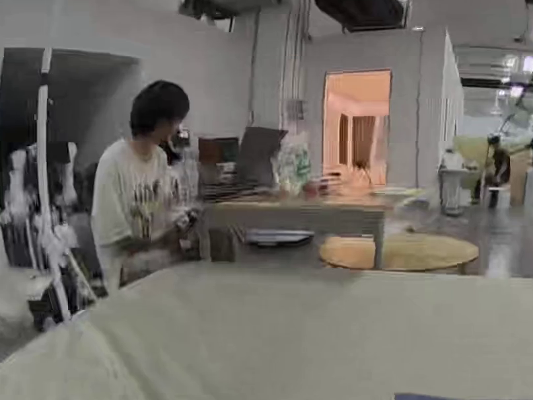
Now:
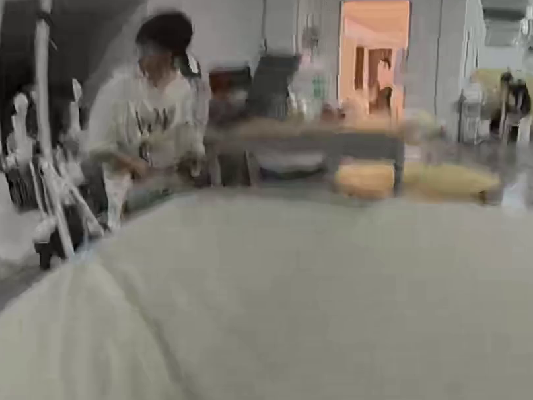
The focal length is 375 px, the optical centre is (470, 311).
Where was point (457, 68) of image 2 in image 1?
[437, 138]
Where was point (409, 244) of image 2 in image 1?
[385, 314]
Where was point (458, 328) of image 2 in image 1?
[428, 390]
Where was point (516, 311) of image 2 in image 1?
[484, 372]
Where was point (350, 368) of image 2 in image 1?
out of view
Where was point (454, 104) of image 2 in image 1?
[435, 175]
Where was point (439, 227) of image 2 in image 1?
[415, 297]
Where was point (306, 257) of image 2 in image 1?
[290, 327]
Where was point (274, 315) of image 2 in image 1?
[259, 379]
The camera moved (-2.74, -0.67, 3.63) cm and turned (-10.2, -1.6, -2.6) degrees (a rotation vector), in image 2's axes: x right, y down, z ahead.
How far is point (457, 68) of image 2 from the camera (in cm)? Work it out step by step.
Match in image 1: (437, 138)
Lens distortion: too large to triangulate
Depth ≈ 499.7 cm
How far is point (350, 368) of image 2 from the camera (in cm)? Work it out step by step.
Match in image 1: out of view, so can't triangulate
Depth ≈ 34.4 cm
